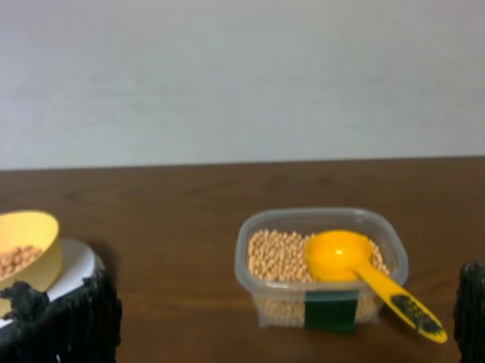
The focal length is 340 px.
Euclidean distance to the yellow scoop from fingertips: 24.5 cm.
